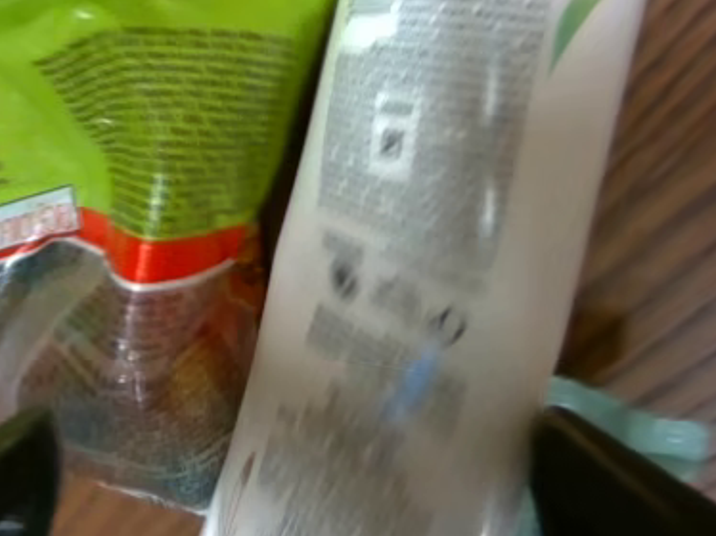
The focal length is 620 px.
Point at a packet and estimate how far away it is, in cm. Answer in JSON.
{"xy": [433, 244], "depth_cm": 9.9}
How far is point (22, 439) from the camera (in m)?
0.083
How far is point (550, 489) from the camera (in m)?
0.088
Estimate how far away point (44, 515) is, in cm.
9.1
